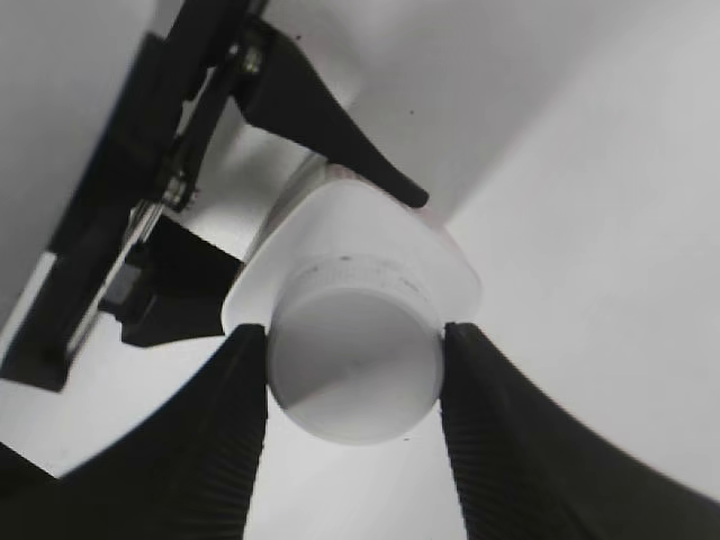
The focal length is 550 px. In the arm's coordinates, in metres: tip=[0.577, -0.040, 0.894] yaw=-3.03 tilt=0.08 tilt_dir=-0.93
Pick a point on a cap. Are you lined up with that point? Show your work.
Cap: at (353, 377)
Going straight down, the gripper lands at: (357, 365)
Error right in the picture ≈ -0.001 m
Error up in the picture ≈ 0.003 m
Picture right, in the arm's axes = (cos(yaw), sin(yaw)) = (cos(-3.03), sin(-3.03)) = (-0.994, -0.111)
Picture up, in the arm's axes = (-sin(yaw), cos(yaw)) = (0.111, -0.994)
Move = error right × picture right + error up × picture up = -0.001 × (-0.994, -0.111) + 0.003 × (0.111, -0.994) = (0.001, -0.003) m
New position = tip + move = (0.577, -0.040) + (0.001, -0.003) = (0.578, -0.043) m
Distance to move = √(0.001² + (-0.003)²) = 0.003 m
Lined up (within 0.02 m)? 0.003 < 0.02, so yes
